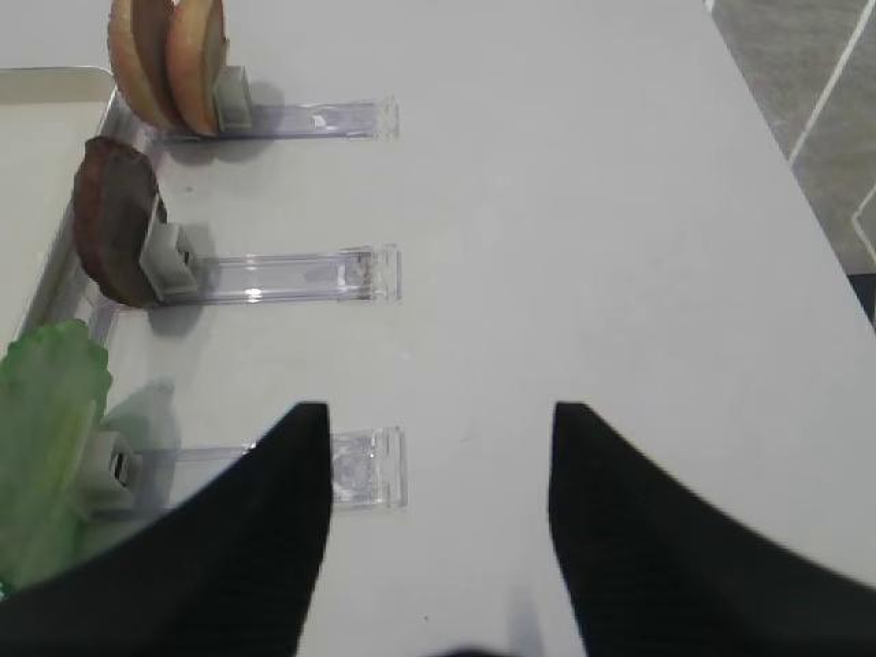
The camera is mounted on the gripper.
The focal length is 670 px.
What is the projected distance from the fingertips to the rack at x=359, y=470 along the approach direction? 17.8 cm forward.
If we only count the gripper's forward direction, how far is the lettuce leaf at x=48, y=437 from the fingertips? 13.3 cm.
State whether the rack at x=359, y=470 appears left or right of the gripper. Left, I think.
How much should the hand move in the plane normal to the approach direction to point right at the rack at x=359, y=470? In the gripper's frame, pointing the fingers straight at the rack at x=359, y=470 calls for a shift of 4.0 cm to the left and 13.1 cm down.
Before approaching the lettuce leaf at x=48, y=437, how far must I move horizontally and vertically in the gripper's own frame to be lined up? Go 15.9 cm to the left and 8.2 cm down.
